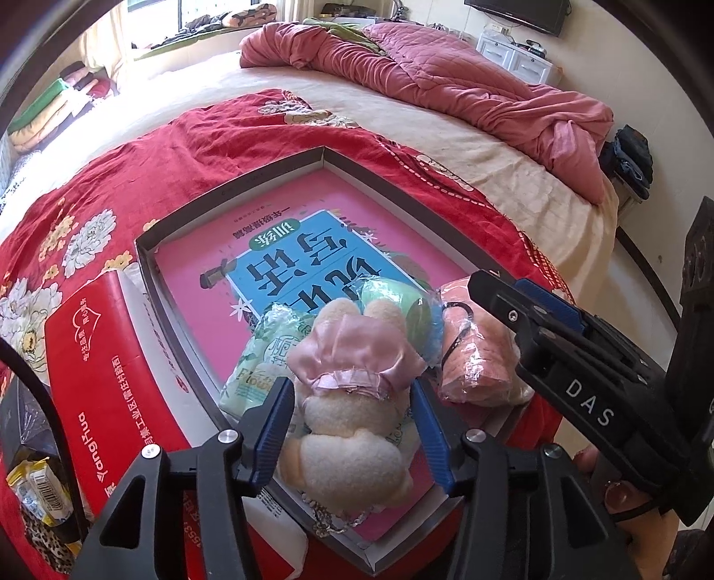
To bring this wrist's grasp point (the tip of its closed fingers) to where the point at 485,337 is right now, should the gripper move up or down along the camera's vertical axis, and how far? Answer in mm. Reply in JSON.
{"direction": "up", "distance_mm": 21}

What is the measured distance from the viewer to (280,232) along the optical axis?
9.13 inches

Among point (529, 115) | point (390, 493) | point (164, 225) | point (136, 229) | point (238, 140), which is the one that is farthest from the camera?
point (529, 115)

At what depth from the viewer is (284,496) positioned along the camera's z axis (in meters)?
0.117

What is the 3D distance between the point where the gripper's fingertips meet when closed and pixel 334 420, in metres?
0.029

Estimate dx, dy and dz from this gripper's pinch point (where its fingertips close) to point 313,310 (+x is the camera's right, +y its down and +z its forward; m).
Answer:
(-0.030, -0.036, 0.066)

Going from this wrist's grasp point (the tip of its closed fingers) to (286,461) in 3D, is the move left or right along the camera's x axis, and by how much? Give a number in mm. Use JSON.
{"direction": "left", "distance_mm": 27}

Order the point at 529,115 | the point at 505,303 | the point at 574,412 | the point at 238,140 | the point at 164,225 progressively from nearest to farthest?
the point at 574,412
the point at 505,303
the point at 164,225
the point at 238,140
the point at 529,115

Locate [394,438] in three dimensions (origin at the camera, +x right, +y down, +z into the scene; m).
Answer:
(0.018, 0.057, 0.113)

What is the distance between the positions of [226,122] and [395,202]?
1.117 feet

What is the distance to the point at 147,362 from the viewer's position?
0.308 ft

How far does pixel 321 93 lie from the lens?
469 mm

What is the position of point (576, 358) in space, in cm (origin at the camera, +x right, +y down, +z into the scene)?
(7.2, 1.5, 6.7)

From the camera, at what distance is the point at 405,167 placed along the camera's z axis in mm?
295

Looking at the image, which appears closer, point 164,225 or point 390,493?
point 390,493

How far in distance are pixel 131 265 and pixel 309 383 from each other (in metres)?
0.231

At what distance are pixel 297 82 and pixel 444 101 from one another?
0.380m

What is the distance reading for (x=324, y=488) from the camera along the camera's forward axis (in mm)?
89

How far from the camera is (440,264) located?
234mm

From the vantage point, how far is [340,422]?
103 mm

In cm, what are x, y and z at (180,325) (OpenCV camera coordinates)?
(-13.2, 1.0, 17.7)

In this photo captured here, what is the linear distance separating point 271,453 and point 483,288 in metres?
0.125

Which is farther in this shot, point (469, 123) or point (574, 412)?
point (469, 123)

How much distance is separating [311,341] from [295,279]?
101 mm

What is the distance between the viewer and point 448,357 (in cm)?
14.7

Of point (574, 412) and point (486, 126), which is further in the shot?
point (486, 126)

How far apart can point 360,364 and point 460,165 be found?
36.2 centimetres
